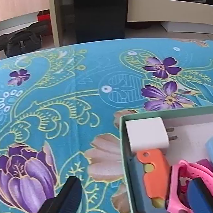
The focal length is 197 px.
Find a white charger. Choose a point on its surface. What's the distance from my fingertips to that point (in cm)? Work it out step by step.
Where the fingertips would meet: pixel (132, 178), depth ≈ 13.1 cm
White charger: pixel (149, 134), depth ≈ 21.0 cm
Forward = object depth − fingertip depth = 21.0 − 13.1 = 7.9 cm
Right of the fingertips ≈ 1.7 cm
Down from the fingertips ≈ -2.8 cm
Total distance = √(forward² + right² + down²) = √(7.9² + 1.7² + (-2.8)²) = 8.6 cm
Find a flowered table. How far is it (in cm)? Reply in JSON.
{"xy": [8, 107], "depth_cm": 24.8}
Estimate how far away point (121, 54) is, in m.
0.334
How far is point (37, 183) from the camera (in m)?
0.193
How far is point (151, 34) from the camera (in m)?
1.307
